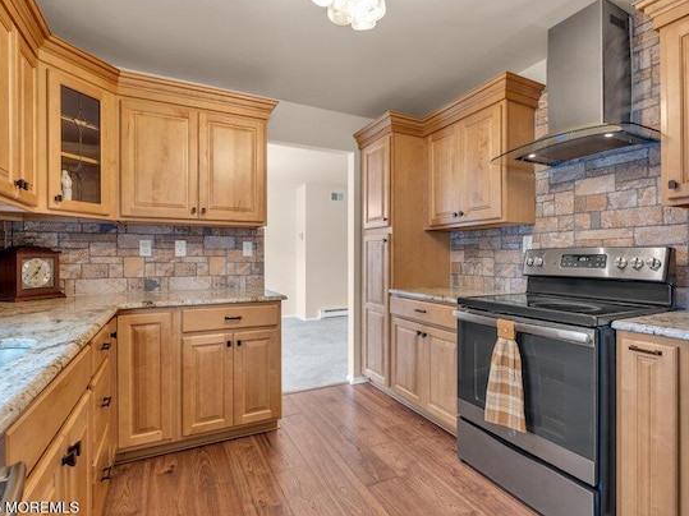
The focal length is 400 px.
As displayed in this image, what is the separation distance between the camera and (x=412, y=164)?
10.3 ft

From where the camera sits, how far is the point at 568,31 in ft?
6.85

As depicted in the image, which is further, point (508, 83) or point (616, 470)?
point (508, 83)

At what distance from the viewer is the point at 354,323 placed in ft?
11.9

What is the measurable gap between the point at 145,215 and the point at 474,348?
6.96 feet

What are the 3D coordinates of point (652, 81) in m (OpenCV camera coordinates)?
(1.56, -0.90, 1.94)

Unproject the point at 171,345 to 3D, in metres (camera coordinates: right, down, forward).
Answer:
(-0.98, 0.50, 2.31)

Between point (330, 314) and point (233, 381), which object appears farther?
point (330, 314)

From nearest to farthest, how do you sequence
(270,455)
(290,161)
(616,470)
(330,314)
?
(616,470)
(270,455)
(290,161)
(330,314)

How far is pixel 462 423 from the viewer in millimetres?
2192

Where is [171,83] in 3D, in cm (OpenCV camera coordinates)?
(-108, -110, 254)

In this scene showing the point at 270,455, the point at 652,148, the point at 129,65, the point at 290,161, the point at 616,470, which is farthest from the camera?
the point at 290,161

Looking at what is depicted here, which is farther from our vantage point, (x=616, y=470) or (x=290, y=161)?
(x=290, y=161)

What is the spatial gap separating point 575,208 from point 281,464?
88.6 inches

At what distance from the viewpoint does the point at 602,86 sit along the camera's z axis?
1964 millimetres

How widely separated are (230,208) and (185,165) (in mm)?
383

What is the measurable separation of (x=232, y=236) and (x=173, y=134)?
818 millimetres

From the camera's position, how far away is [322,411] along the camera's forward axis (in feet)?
9.57

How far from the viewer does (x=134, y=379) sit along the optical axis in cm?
223

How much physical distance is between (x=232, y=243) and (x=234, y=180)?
0.53m

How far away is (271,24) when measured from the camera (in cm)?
225

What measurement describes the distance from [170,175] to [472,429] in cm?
236

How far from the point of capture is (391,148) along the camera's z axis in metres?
3.09
